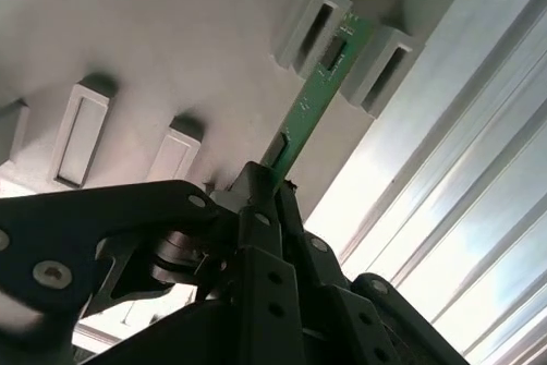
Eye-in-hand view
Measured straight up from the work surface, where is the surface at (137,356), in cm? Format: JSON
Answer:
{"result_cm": 16.1}
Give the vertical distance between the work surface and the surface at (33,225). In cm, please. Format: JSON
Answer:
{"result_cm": 14.2}
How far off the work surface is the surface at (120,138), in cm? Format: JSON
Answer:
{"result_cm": 0.0}
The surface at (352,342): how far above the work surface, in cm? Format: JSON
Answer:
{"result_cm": 14.7}
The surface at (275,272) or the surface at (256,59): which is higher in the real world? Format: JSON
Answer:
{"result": "surface at (275,272)"}
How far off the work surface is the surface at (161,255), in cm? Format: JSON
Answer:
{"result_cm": 11.9}
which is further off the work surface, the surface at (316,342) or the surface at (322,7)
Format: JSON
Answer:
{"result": "surface at (316,342)"}
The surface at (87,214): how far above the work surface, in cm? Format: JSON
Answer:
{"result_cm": 13.2}
